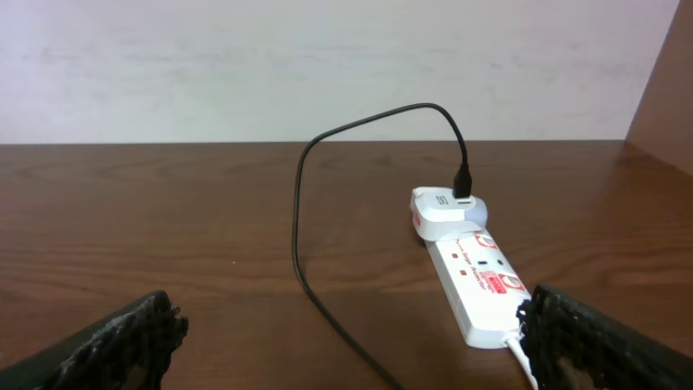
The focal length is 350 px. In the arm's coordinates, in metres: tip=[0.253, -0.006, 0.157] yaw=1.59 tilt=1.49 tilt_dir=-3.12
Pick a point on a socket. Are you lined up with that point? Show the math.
Socket: at (476, 275)
Spot straight below the gripper: below the image
Offset right in the image: about 0.112 m
Offset up in the image: about 0.164 m
Image right, in the arm's axes = (cos(yaw), sin(yaw)) = (cos(1.59), sin(1.59)) = (-0.019, 1.000)
Image up, in the arm's axes = (-sin(yaw), cos(yaw)) = (-1.000, -0.019)
Move = offset right * image right + offset up * image up = 0.112 * (-0.019, 1.000) + 0.164 * (-1.000, -0.019) = (-0.166, 0.109) m
Goal = tip + move = (0.253, -0.006) + (-0.166, 0.109) = (0.087, 0.103) m
Length of the move = sqrt((-0.166)^2 + 0.109^2) = 0.199 m
Lined up (within 0.02 m)? 0.199 >= 0.02, so no
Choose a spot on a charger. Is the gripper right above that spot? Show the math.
Charger: at (296, 218)
Spot straight below the gripper: below the image
Offset right in the image: about -0.058 m
Offset up in the image: about 0.274 m
Image right, in the arm's axes = (cos(yaw), sin(yaw)) = (cos(1.59), sin(1.59)) = (-0.019, 1.000)
Image up, in the arm's axes = (-sin(yaw), cos(yaw)) = (-1.000, -0.019)
Move = offset right * image right + offset up * image up = -0.058 * (-0.019, 1.000) + 0.274 * (-1.000, -0.019) = (-0.273, -0.063) m
Goal = tip + move = (0.253, -0.006) + (-0.273, -0.063) = (-0.020, -0.069) m
Length of the move = sqrt((-0.273)^2 + (-0.063)^2) = 0.280 m
Lined up (within 0.02 m)? 0.280 >= 0.02, so no
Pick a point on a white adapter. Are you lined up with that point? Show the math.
White adapter: at (444, 211)
Spot straight below the gripper: below the image
Offset right in the image: about 0.094 m
Offset up in the image: about 0.221 m
Image right, in the arm's axes = (cos(yaw), sin(yaw)) = (cos(1.59), sin(1.59)) = (-0.019, 1.000)
Image up, in the arm's axes = (-sin(yaw), cos(yaw)) = (-1.000, -0.019)
Move = offset right * image right + offset up * image up = 0.094 * (-0.019, 1.000) + 0.221 * (-1.000, -0.019) = (-0.223, 0.090) m
Goal = tip + move = (0.253, -0.006) + (-0.223, 0.090) = (0.030, 0.084) m
Length of the move = sqrt((-0.223)^2 + 0.090^2) = 0.240 m
Lined up (within 0.02 m)? 0.240 >= 0.02, so no
